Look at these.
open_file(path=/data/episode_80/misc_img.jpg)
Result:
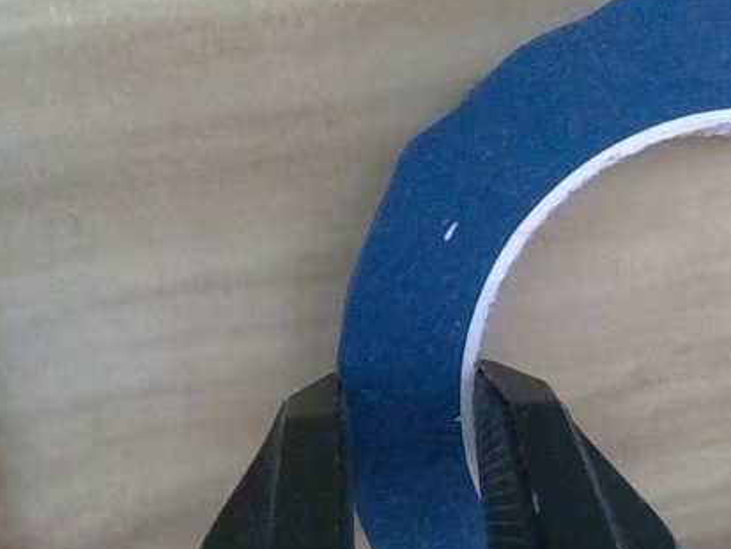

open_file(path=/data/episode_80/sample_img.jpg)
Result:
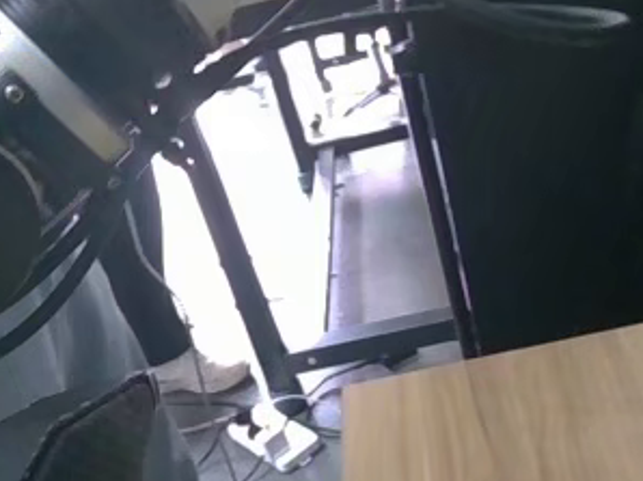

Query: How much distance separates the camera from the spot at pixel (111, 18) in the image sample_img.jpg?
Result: Estimated at 25.6 centimeters.
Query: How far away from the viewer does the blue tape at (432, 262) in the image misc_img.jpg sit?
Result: 9.6 centimeters.
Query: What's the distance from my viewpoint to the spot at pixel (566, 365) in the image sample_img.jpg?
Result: 54.1 centimeters from the camera.
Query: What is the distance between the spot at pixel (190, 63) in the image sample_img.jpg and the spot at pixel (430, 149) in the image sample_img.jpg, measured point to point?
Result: 58.4 centimeters or so.
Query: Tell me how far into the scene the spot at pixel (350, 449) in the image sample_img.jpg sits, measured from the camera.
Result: Estimated at 52.1 centimeters.
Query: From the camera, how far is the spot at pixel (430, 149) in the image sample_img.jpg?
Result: Maybe 84.1 centimeters.
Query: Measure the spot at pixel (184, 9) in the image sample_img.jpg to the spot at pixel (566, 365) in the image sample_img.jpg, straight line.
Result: Around 37.0 centimeters.
